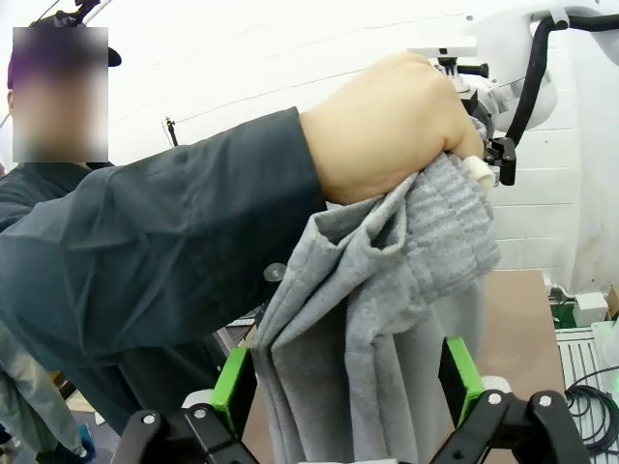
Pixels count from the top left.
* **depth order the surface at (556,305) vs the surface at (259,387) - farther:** The surface at (556,305).
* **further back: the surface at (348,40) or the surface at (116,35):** The surface at (116,35).
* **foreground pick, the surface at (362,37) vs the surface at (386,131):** The surface at (386,131).
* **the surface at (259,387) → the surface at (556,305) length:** 1.5 m.
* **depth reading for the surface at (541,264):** 1.5 m.
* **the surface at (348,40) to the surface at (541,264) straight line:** 1.5 m.
